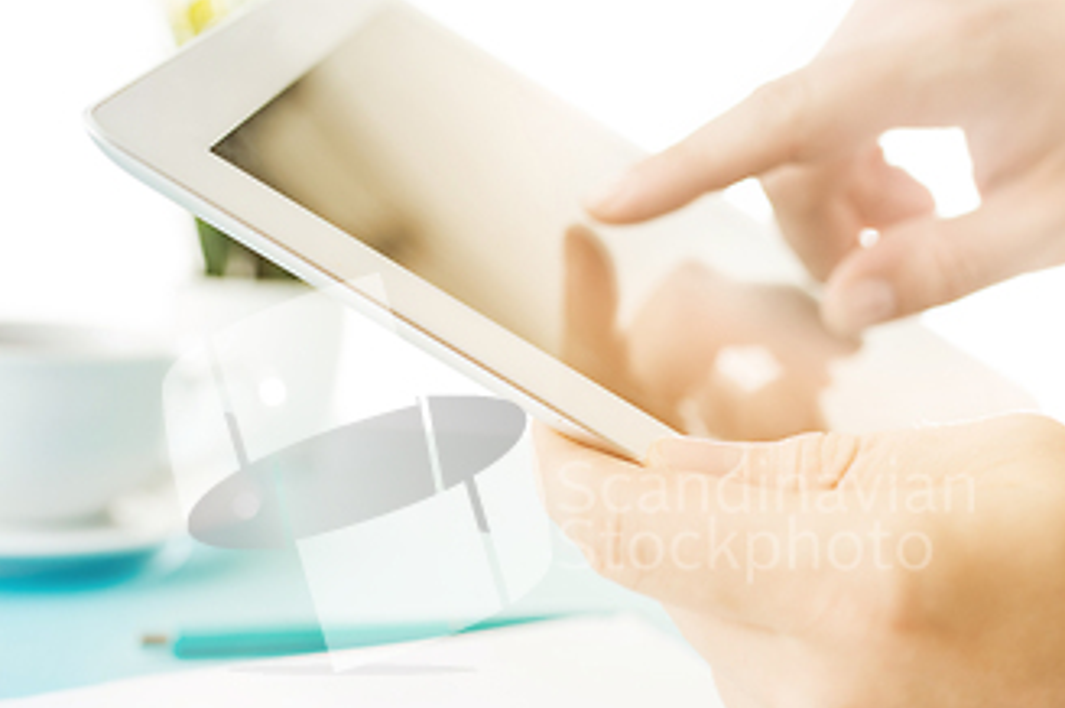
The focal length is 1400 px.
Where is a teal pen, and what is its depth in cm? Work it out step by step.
Position in the image: (310, 638)
Opposite edges: (147, 647), (563, 615)
Span in pixels = √((563 - 147)² + (647 - 615)²) = 417 px
True span ≈ 12.8 cm
Depth = focal length · true span / span in pixels = 1400 · 12.8 / 417 = 43.0 cm
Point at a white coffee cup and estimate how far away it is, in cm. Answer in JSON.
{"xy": [27, 417], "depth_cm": 43.8}
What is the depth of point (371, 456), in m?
0.518
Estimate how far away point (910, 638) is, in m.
0.267
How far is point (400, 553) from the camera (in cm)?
47.4
